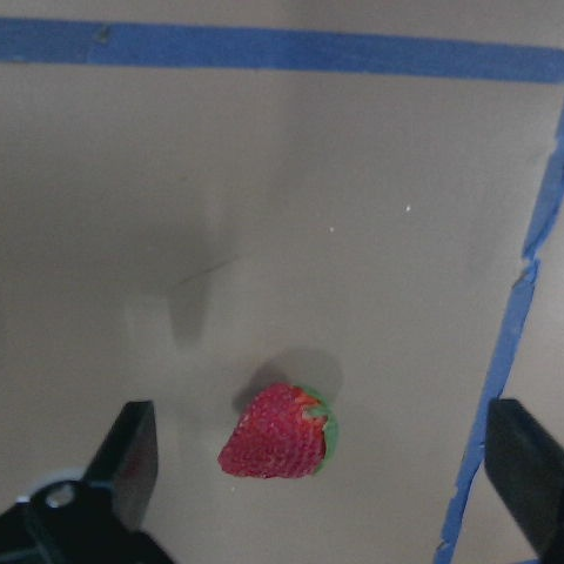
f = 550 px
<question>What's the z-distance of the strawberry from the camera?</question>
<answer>About 16.9 centimeters from the camera.</answer>
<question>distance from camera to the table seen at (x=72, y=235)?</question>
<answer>Depth: 15.1 centimeters.</answer>
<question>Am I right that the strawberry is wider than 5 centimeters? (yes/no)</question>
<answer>No</answer>
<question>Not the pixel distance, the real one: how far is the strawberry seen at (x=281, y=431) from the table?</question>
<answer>8.4 centimeters or so.</answer>
